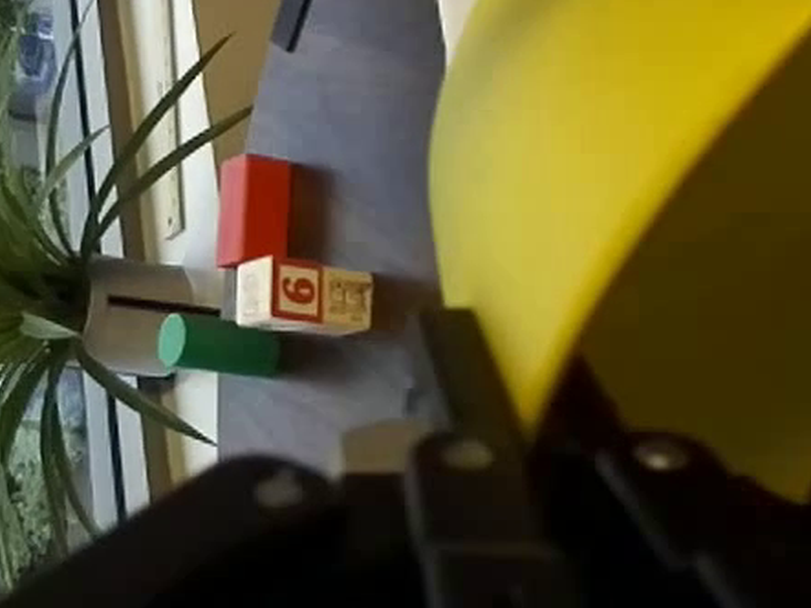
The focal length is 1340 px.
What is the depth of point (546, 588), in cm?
10.0
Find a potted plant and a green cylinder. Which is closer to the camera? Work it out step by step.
Potted plant: at (4, 304), depth ≈ 105.8 cm
Green cylinder: at (200, 341), depth ≈ 69.1 cm
Compare the depths: 69.1 < 105.8
Closer to the camera: green cylinder
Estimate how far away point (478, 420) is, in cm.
13.6
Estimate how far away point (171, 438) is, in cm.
113.0
